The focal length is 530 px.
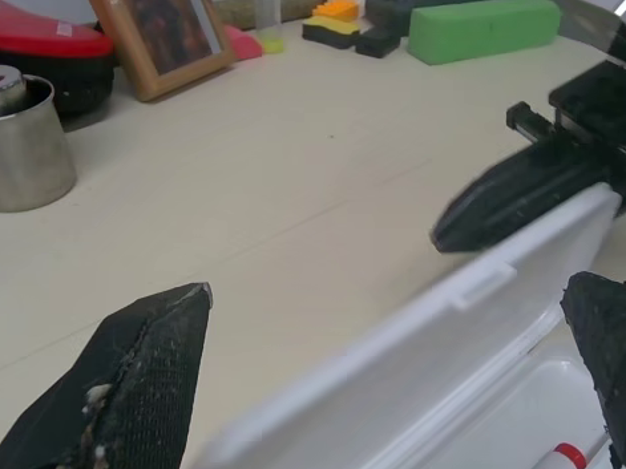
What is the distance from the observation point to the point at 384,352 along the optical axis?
0.167m

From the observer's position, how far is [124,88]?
21.28 inches

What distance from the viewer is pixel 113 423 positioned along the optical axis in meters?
0.064

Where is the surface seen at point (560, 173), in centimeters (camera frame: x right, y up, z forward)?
(10.4, 2.6, 21.4)

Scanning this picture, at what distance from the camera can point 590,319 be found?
9.0cm

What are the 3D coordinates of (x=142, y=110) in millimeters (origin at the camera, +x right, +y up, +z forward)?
(-159, 116, 506)

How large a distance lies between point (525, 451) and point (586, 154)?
0.133 m

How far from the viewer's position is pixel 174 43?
0.520 metres

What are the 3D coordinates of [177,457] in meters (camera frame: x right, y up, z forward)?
(-0.021, -0.035, 0.083)

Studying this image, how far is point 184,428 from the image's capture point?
3.46 inches

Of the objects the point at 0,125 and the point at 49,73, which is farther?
the point at 49,73

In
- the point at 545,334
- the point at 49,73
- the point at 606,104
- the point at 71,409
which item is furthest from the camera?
the point at 49,73

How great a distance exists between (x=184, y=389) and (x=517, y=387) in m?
0.209

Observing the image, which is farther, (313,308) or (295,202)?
(295,202)

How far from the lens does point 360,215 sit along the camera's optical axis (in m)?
0.368

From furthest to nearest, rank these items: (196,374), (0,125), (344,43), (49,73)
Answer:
(344,43)
(49,73)
(0,125)
(196,374)

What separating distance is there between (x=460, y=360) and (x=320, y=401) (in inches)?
3.50

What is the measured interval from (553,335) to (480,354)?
67 mm

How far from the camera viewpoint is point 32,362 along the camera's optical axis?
276mm

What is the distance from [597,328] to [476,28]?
60.0 cm

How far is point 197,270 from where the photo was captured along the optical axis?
329 mm

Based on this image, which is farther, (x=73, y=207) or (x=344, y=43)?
(x=344, y=43)

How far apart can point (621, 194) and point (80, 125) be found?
0.440 m
